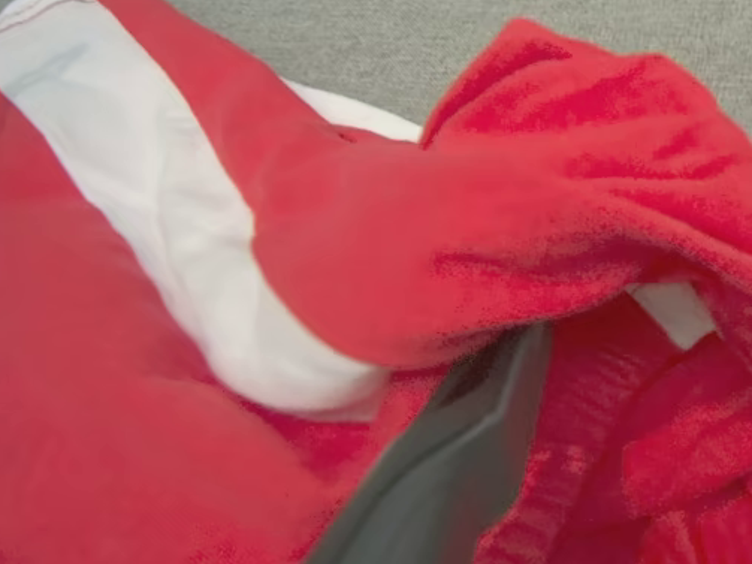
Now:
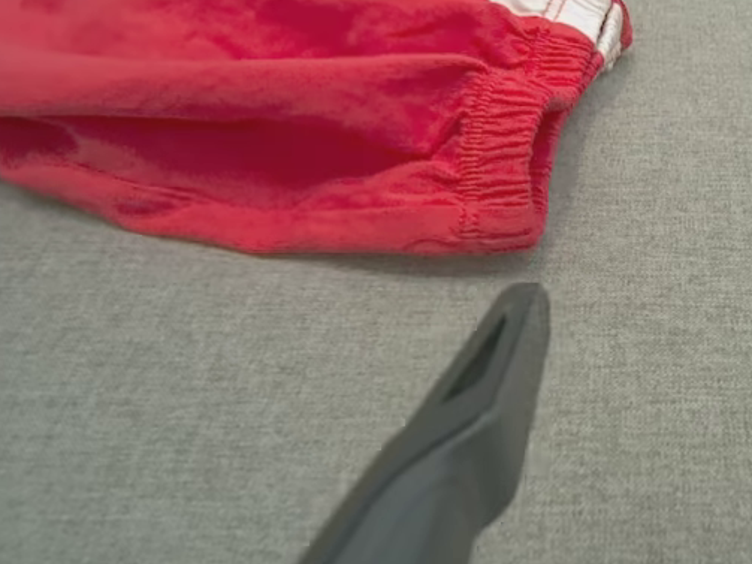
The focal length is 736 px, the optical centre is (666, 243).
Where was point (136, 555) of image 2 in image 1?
out of view
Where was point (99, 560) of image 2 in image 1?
out of view
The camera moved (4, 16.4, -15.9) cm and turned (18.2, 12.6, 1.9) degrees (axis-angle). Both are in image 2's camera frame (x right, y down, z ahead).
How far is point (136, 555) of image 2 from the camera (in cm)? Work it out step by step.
Same point in image 1: out of view, so can't triangulate
Estimated depth ~ 14.7 cm
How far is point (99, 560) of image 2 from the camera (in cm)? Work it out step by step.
Same point in image 1: out of view, so can't triangulate
Estimated depth ~ 14.7 cm
